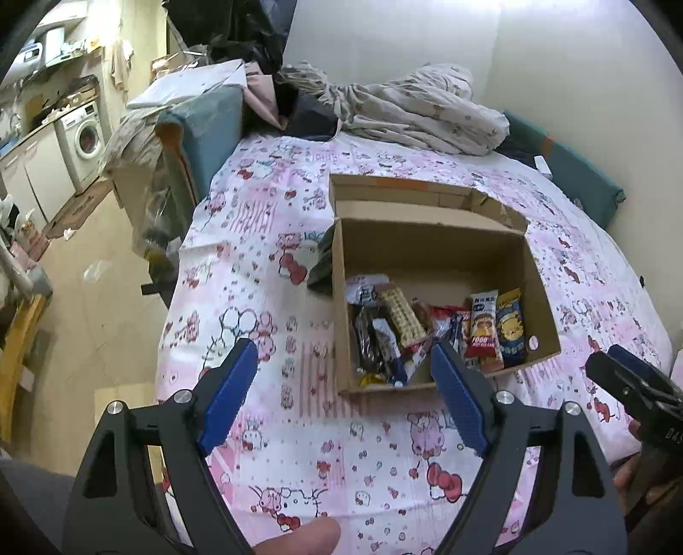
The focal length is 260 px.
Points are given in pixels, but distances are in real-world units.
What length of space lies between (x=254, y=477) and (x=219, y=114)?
0.695 metres

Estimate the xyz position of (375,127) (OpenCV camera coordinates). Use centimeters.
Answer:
(12.3, -56.7, 90.3)

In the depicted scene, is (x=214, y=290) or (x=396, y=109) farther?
(x=396, y=109)

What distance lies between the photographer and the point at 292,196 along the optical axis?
53.6cm

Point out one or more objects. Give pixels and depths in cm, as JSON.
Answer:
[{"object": "yellow-and-blue bag", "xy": [512, 326], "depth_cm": 31.1}, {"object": "teal cushion", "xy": [209, 127], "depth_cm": 45.2}, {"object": "red-and-white packet", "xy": [482, 331], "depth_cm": 31.0}, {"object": "crumpled blanket", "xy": [418, 106], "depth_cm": 86.4}, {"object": "wafer pack", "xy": [404, 316], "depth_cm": 32.8}, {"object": "open cardboard box", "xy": [431, 252], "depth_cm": 35.5}]

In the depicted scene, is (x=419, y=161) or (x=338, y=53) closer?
(x=419, y=161)

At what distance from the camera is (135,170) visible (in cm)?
54.0

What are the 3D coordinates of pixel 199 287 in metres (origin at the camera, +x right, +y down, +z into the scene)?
(-0.229, 0.021, 0.373)

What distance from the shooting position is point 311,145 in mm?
792

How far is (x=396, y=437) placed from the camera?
25.5 centimetres

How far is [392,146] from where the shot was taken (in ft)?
2.861

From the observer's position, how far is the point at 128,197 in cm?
59.1

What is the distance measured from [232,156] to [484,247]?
686mm

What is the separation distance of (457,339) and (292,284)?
248mm

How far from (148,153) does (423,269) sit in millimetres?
747

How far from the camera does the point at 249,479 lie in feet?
0.653

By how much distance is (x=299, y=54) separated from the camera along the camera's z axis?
1172 millimetres

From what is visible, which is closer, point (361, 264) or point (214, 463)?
point (214, 463)
